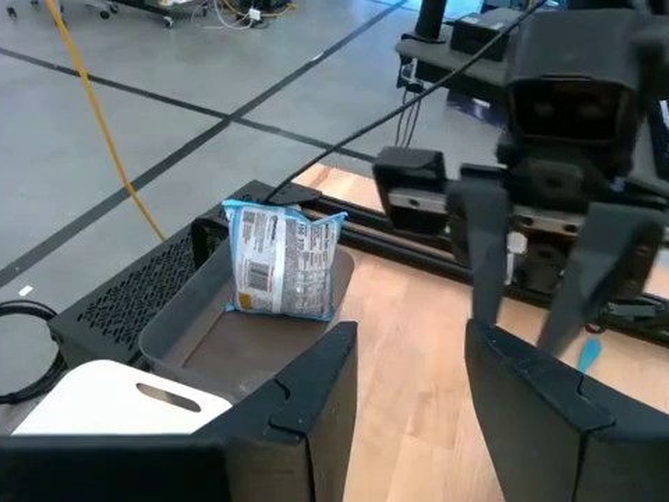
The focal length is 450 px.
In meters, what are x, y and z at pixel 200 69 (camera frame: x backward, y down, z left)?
(-3.234, -1.273, 0.935)

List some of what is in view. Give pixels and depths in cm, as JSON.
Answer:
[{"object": "blue-white packet", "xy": [282, 261], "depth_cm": 45.6}]

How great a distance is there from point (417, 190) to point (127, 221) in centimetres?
194.0

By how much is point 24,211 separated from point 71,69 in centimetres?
155.9

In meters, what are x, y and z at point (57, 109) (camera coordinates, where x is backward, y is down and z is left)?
(-2.636, -0.794, 1.547)

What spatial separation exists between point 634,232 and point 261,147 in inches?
97.17

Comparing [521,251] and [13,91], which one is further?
[13,91]

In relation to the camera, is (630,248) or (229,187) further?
(229,187)

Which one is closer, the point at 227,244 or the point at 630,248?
the point at 630,248

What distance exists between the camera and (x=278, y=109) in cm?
287.3

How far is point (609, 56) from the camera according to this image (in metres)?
0.158

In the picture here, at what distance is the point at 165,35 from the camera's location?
366.4 cm

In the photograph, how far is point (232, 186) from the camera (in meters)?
2.204

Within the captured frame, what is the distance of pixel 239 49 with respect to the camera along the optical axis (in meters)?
3.599

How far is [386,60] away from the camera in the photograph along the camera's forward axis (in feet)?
12.222

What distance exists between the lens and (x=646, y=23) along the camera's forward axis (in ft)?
0.514

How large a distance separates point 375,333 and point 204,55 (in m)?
3.475

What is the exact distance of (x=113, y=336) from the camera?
0.808 metres
